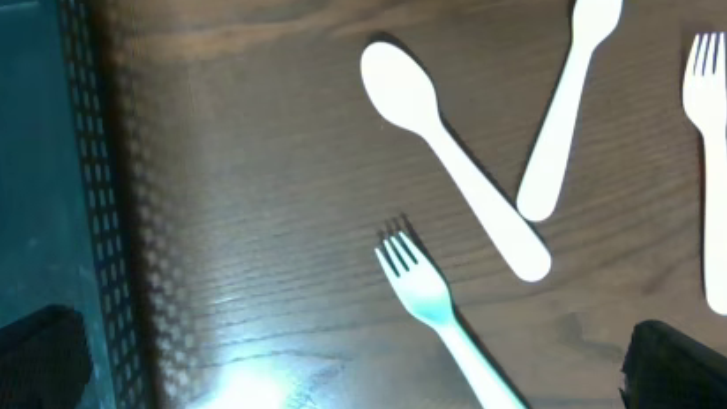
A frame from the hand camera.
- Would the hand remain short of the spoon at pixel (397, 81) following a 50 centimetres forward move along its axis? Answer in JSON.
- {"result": false}
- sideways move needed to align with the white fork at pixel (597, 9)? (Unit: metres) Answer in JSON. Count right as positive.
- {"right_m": 0.14}
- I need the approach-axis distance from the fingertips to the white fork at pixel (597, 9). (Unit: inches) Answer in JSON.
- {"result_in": 10}
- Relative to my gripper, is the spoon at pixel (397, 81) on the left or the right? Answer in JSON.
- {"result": "right"}
